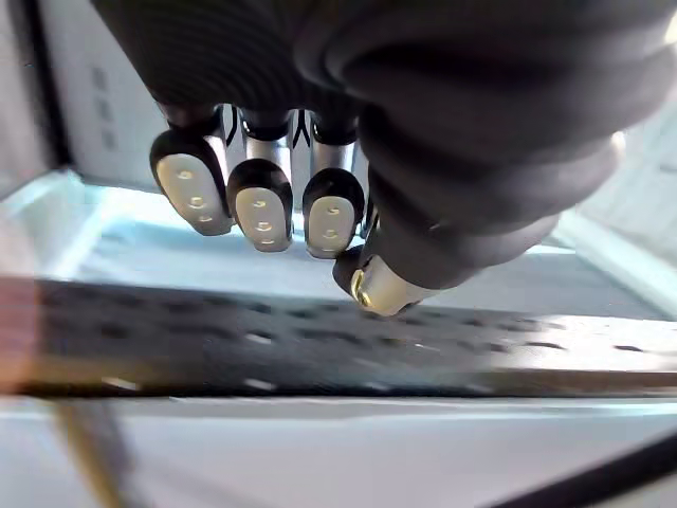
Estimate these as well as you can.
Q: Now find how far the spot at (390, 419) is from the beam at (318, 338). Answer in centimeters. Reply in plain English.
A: Straight-line distance, the beam at (318, 338) to the spot at (390, 419): 4.9 cm.
